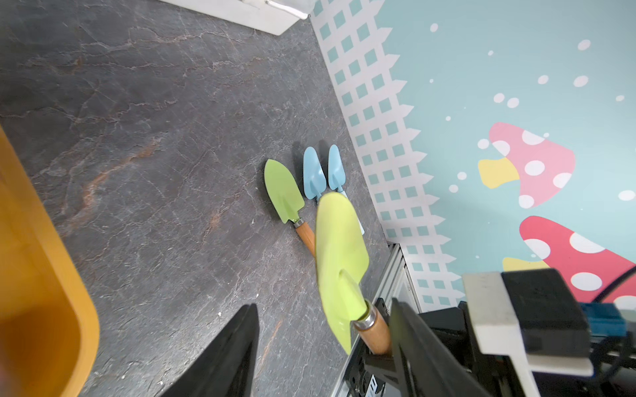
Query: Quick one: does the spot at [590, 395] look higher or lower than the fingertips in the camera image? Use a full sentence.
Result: In the camera image, the spot at [590, 395] appears lower than the fingertips.
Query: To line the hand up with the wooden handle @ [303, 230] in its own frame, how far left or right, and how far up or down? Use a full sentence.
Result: To center the wooden handle @ [303, 230] on the tool axis, the gripper moves 0.029 m to the left and 0.134 m down.
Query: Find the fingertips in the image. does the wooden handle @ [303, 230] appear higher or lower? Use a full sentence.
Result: In the image, the wooden handle @ [303, 230] appears higher than the fingertips.
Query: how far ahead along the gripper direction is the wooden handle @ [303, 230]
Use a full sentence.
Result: Counting only the direction the gripper points, the wooden handle @ [303, 230] is ahead of the jaw tips by 0.244 m.
